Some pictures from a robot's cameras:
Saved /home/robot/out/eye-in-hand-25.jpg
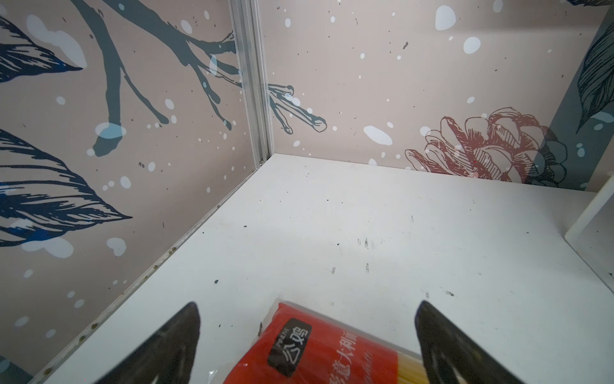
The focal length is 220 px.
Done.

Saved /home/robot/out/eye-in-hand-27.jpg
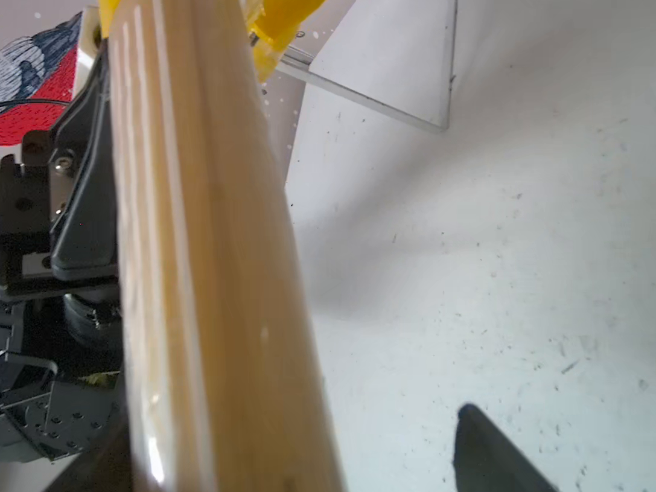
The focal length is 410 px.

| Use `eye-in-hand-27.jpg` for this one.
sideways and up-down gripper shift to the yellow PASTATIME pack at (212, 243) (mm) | left 15; up 47 |
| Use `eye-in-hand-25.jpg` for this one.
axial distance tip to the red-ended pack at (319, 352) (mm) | 30 |
